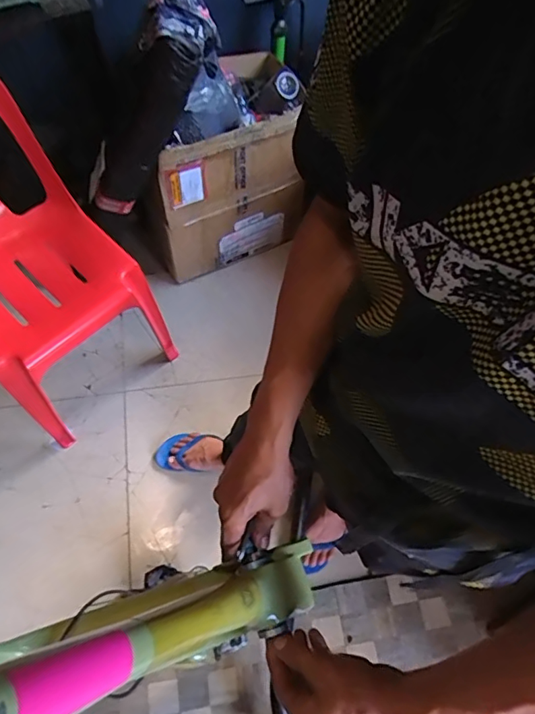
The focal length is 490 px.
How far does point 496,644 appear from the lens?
1.294ft

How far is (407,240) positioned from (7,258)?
3.787ft

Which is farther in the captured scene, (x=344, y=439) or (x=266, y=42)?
(x=266, y=42)

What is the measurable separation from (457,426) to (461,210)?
0.149m

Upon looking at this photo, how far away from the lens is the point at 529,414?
26.3 cm

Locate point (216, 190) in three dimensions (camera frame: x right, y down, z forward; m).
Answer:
(-0.137, -0.448, 1.328)

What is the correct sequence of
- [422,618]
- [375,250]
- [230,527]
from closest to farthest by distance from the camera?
[375,250] < [230,527] < [422,618]

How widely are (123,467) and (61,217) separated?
0.666m

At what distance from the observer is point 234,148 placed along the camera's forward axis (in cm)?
123.9

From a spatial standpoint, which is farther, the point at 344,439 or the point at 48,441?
the point at 48,441

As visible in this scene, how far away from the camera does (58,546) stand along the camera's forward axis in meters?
1.249

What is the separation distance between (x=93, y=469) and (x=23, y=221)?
2.168ft

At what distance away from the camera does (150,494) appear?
4.300 feet

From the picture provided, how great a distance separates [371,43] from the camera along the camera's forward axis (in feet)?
0.873

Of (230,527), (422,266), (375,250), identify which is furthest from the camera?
(230,527)

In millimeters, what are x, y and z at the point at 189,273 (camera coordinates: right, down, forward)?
(-249, -264, 1561)

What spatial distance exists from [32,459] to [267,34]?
134.6 centimetres

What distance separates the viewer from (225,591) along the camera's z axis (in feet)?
1.515

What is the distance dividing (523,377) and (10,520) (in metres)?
1.374

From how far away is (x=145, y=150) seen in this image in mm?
1143

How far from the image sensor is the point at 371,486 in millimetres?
489

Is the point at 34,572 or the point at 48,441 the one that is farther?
the point at 48,441

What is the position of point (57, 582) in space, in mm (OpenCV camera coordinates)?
(-511, 547, 1198)
